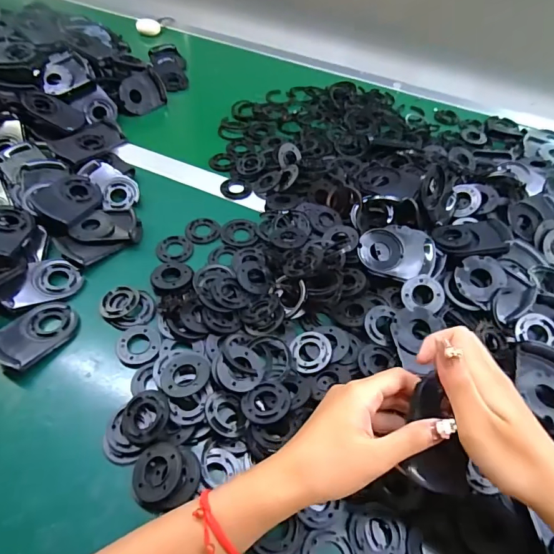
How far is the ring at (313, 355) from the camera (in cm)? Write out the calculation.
Endpoints: (310, 331), (310, 374)
Actual span ≈ 4.4 cm
Span in the image = 374 − 331 = 43 px
Focal length ≈ 420 px
Distance = focal length × actual span / span in the image = 420 × 4.4 / 43 = 43.0 cm
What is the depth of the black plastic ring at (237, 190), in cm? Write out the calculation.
Endpoints: (220, 189), (251, 189)
Actual span ≈ 4.5 cm
Span in the image = 251 − 220 = 31 px
Distance = focal length × actual span / span in the image = 420 × 4.5 / 31 = 61.0 cm
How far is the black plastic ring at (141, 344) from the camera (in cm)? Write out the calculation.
Endpoints: (116, 345), (161, 345)
Actual span ≈ 4.6 cm
Span in the image = 161 − 116 = 45 px
Distance = focal length × actual span / span in the image = 420 × 4.6 / 45 = 42.9 cm
